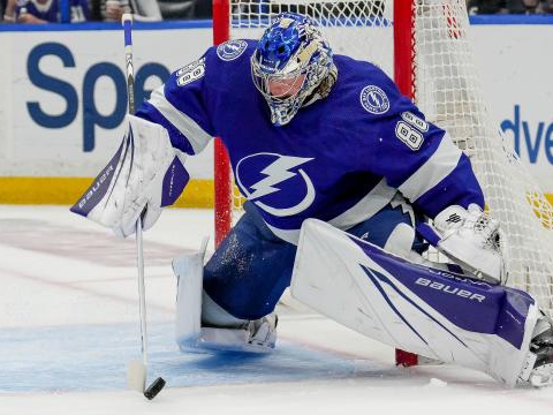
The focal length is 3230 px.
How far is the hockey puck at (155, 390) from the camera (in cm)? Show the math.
Endpoints: (145, 397), (164, 379)
Physical span ≈ 6.0 cm
Span in the image = √((164 - 145)² + (397 - 379)²) = 26 px
Depth = focal length · physical span / span in the image = 3230 · 6.0 / 26 = 745.4 cm
